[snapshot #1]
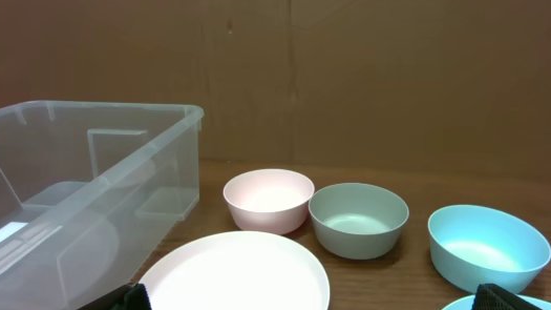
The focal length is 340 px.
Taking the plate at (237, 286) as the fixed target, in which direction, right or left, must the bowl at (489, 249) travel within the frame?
Left
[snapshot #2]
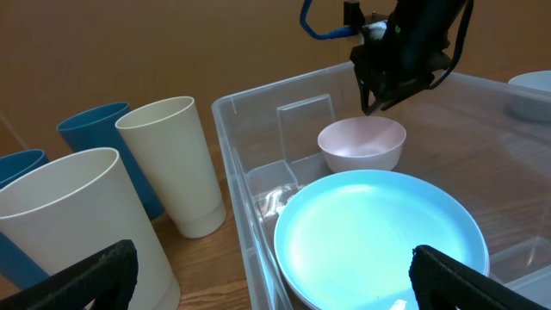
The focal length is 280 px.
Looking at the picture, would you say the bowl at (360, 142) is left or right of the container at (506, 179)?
Left
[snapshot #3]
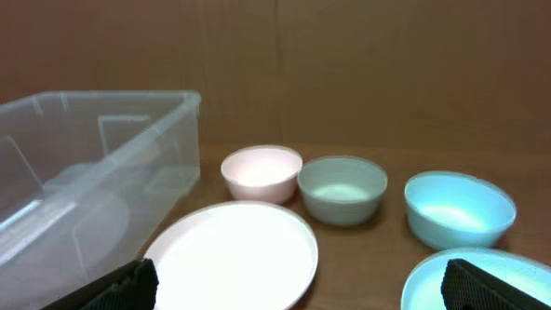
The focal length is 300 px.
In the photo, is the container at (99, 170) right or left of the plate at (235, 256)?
Left
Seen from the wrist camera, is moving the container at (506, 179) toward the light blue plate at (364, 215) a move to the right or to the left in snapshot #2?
Left
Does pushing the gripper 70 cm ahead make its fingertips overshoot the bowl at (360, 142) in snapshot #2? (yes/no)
Yes
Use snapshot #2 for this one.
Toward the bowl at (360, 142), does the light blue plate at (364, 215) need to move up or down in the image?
Up
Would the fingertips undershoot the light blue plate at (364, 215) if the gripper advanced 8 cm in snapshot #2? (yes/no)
Yes
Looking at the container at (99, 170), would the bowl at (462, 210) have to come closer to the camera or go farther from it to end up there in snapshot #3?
Closer
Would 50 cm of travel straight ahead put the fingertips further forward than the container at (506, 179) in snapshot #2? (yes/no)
Yes
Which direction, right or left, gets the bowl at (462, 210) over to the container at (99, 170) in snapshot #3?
Left
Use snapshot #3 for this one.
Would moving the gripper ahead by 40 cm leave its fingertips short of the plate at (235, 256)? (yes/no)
No
